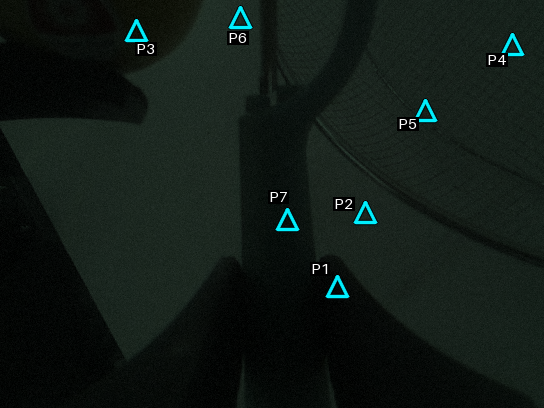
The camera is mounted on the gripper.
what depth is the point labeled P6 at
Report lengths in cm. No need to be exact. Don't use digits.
Thirty-six centimetres.

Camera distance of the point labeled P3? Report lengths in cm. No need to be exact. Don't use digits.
Eight centimetres.

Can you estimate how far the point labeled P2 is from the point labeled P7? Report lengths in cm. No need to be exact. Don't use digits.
Seventeen centimetres.

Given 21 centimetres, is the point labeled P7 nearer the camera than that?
Yes.

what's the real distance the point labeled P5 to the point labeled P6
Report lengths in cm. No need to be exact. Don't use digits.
Eighteen centimetres.

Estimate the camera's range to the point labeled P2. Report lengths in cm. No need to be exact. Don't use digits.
Twenty-seven centimetres.

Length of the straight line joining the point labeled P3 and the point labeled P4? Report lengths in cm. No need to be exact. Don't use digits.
Twenty-four centimetres.

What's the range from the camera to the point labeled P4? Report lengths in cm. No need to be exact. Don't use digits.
Twenty-four centimetres.

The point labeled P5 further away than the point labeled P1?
Yes.

